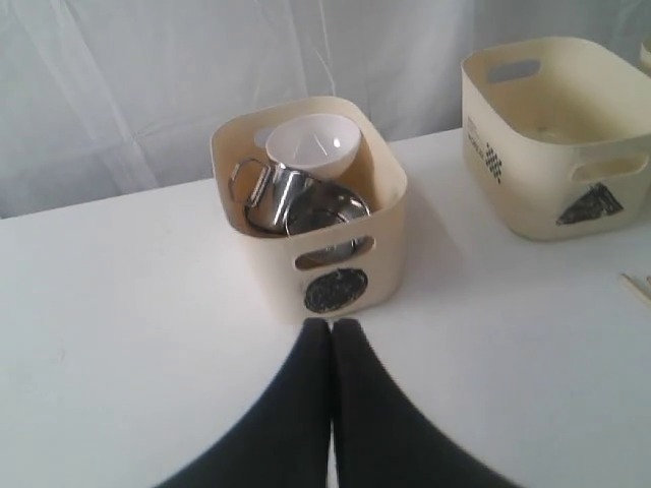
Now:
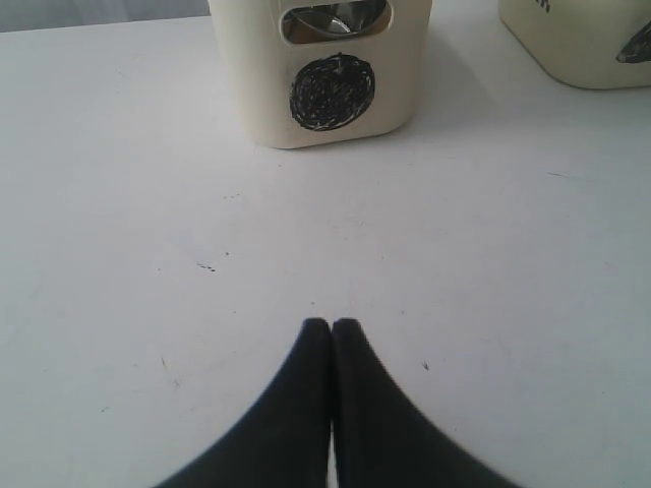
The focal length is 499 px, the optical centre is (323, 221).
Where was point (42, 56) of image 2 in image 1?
[95, 231]
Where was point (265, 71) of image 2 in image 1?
[285, 287]
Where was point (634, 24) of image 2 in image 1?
[565, 202]
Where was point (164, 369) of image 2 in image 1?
out of view
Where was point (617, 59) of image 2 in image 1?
[557, 223]
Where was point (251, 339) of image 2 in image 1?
out of view
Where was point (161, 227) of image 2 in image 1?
[217, 414]
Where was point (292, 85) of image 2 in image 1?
[305, 292]
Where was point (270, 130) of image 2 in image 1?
[290, 316]
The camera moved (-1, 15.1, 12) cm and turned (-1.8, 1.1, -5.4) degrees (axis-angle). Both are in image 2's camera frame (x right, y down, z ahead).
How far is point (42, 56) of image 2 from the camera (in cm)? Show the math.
In image 1: (95, 231)
Lens distortion: small
Corrected for the turn = (95, 231) rotated by (1.8, -1.1, 5.4) degrees = (84, 193)
Parallax in y = 193 − 56 = 137 px
Pixels from centre = 193 − 221 = -28 px
Depth = (focal length × move down − pixels from centre × move ahead) ÷ parallax = (499 × 15.1 − (-28) × 12) ÷ 137 = (7534.9 − (-336)) ÷ 137 = 7870.9 ÷ 137 = 57.5 cm
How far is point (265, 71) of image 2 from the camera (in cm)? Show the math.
In image 1: (285, 287)
Lens distortion: small
Corrected for the turn = (285, 287) rotated by (1.8, -1.1, 5.4) degrees = (270, 267)
Parallax in y = 267 − 71 = 196 px
Pixels from centre = 267 − 221 = 46 px
Depth = (focal length × move down − pixels from centre × move ahead) ÷ parallax = (499 × 15.1 − 46 × 12) ÷ 196 = (7534.9 − 552) ÷ 196 = 6982.9 ÷ 196 = 35.6 cm
